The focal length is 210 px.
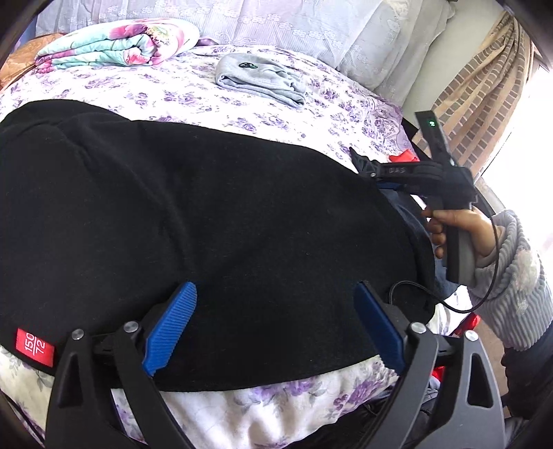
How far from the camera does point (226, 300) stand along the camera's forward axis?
98 millimetres

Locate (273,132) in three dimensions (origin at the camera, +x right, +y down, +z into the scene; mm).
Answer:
(-1, -141, 293)

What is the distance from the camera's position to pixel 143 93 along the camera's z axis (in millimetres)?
214

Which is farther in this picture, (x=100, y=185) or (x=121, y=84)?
(x=121, y=84)

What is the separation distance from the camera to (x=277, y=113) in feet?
1.187

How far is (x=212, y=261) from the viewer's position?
0.107 m

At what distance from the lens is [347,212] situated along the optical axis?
178 millimetres

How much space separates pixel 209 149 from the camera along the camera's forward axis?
14.5 centimetres

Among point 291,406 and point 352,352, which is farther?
point 352,352

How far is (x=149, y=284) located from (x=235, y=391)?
0.066 meters

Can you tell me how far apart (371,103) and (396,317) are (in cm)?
91.2

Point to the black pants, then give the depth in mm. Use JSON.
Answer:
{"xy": [207, 225], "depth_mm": 118}

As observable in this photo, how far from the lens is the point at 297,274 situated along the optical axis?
0.412 ft

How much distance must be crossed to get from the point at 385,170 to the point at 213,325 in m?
0.234

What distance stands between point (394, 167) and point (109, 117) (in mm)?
297

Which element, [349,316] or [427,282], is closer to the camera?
[349,316]

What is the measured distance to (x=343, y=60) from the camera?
0.658 m

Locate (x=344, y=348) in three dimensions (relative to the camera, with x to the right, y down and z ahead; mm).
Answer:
(41, 71, 105)
